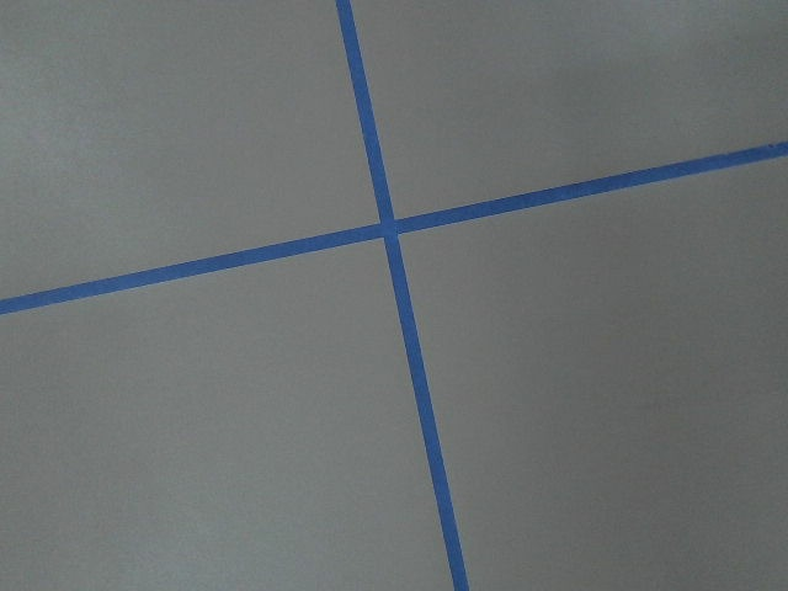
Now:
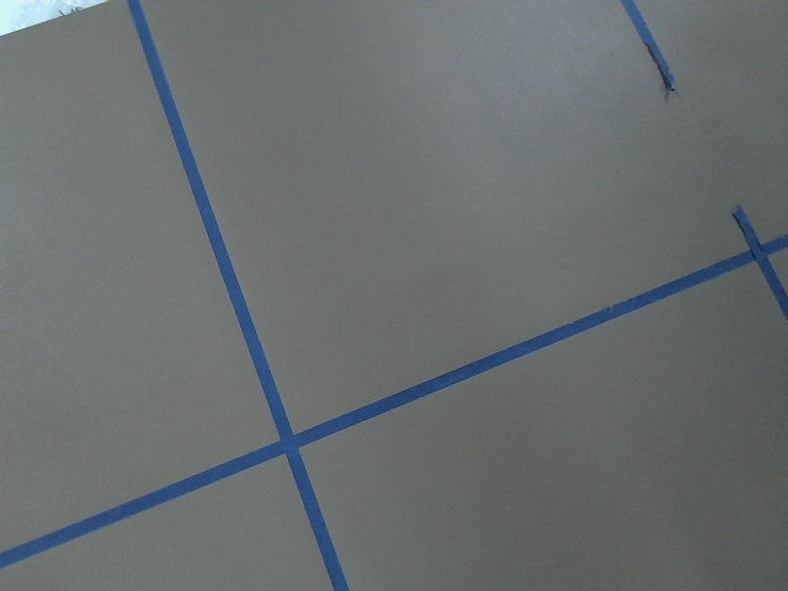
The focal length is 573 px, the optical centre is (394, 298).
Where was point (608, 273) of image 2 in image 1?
out of view
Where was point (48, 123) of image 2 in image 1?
out of view
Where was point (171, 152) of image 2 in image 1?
out of view
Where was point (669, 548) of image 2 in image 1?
out of view
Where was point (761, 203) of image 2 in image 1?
out of view
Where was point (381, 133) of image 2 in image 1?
out of view
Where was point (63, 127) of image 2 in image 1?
out of view
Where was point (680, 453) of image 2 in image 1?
out of view
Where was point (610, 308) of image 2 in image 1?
out of view
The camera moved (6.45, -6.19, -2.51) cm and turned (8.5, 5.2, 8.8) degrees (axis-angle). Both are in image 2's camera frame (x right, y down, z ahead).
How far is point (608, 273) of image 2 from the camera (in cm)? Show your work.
Match in image 1: out of view, so can't triangulate
Depth by eye ~ 45.7 cm
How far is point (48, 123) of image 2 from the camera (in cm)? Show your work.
Match in image 1: out of view, so can't triangulate
Depth by eye ~ 46.6 cm
